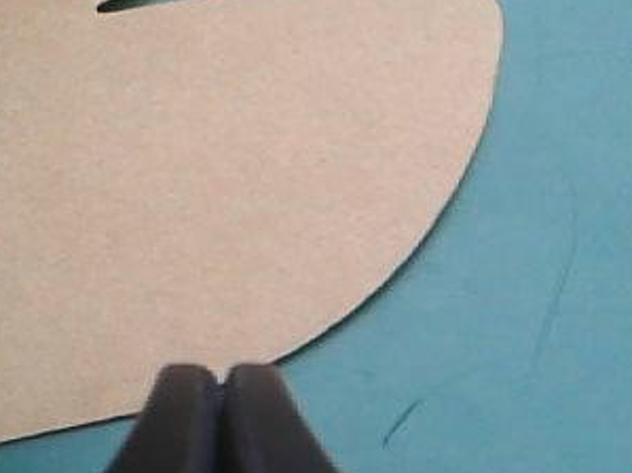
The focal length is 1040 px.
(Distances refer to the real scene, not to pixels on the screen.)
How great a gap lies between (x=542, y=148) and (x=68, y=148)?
10.9cm

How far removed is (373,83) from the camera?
0.248m

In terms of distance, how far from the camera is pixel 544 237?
23.8 cm

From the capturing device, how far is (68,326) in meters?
0.227

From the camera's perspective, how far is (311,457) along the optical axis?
0.098m

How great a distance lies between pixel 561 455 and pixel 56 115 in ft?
0.434

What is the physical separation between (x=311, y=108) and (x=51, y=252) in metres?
0.069

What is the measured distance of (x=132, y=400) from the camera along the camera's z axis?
21.8 centimetres

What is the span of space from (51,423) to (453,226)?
9.8 centimetres

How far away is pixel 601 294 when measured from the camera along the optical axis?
234mm

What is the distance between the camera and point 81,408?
0.711 ft

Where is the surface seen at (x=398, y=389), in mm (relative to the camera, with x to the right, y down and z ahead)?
(17, 32, 226)

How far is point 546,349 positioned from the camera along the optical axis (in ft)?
0.753

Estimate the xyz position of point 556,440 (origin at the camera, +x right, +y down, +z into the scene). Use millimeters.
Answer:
(48, 41, 223)

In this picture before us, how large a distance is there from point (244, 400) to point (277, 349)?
0.114 m

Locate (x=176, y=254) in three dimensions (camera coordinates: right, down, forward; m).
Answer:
(-0.031, 0.004, 0.233)

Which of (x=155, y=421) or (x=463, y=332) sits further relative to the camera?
(x=463, y=332)

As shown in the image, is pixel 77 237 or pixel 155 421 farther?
pixel 77 237

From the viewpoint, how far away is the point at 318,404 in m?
0.222

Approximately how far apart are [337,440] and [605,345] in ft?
0.197

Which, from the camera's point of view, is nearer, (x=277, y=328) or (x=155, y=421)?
(x=155, y=421)
